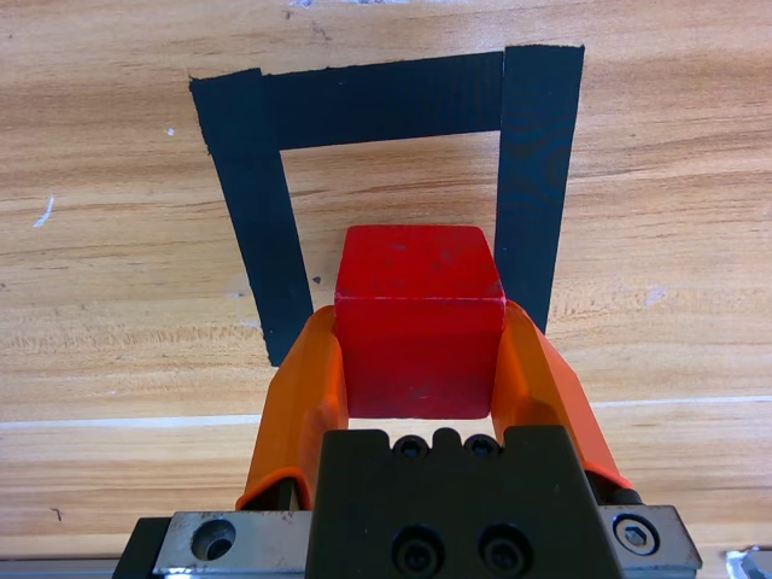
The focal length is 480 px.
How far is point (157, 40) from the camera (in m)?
0.120
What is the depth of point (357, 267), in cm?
12.1
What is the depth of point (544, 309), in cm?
16.4
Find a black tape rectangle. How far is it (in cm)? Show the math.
Location: (430, 97)
Endpoints: (270, 113), (500, 90)
Apparent size = √((500 − 270)² + (113 − 90)²) = 231 px
Actual size ≈ 6.2 cm
Distance = focal length × actual size / apparent size = 480 × 6.2 / 231 = 12.9 cm
